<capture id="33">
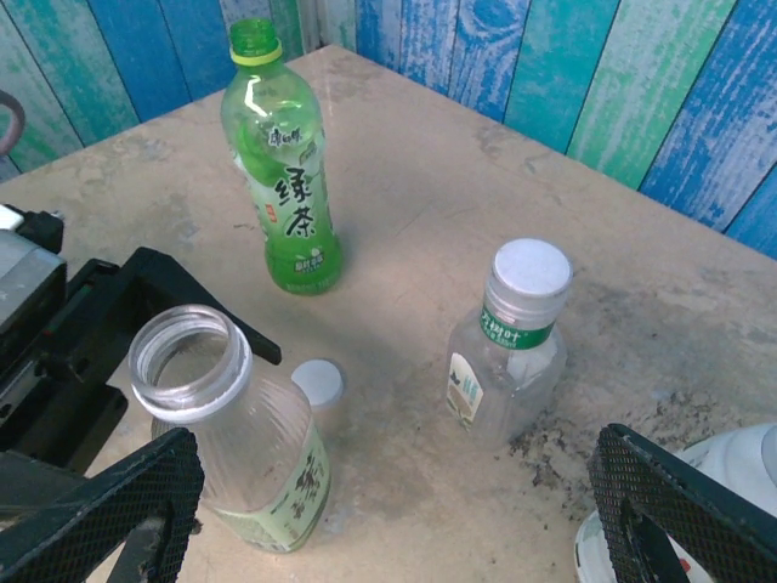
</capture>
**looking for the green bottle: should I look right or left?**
Left.

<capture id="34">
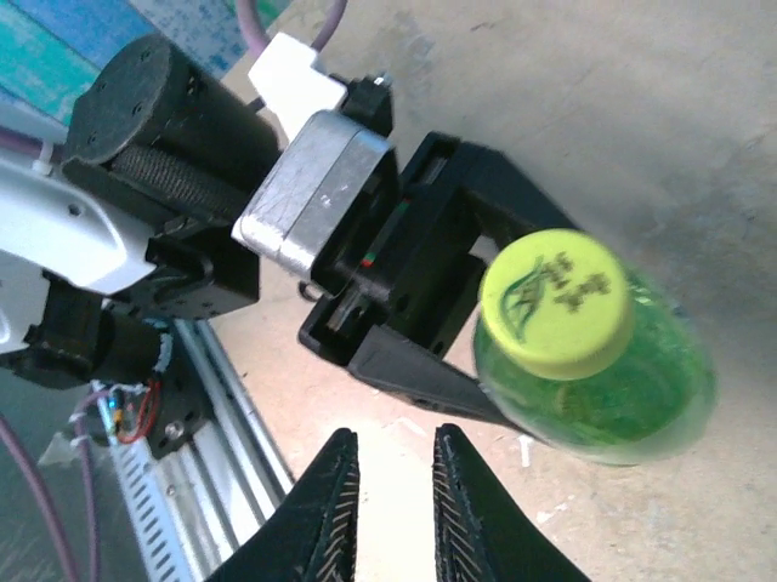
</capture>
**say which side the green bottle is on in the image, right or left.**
Right.

